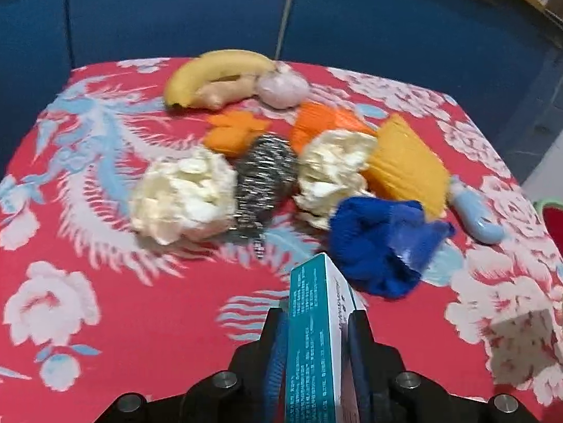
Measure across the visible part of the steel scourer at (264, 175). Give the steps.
Physical size ≈ 7.6 cm
Edge pixels: (258, 243), (269, 132)
Size in pixels = sqrt((269 - 258)^2 + (243 - 132)^2) = 112 px
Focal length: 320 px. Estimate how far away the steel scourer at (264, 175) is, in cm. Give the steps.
Distance = focal length * physical size / size in pixels = 320 * 7.6 / 112 = 21.7 cm
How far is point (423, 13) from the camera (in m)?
0.52
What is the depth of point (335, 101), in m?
0.35
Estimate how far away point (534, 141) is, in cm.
102.5
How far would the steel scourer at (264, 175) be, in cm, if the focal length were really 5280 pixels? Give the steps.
Distance = focal length * physical size / size in pixels = 5280 * 7.6 / 112 = 358.3 cm
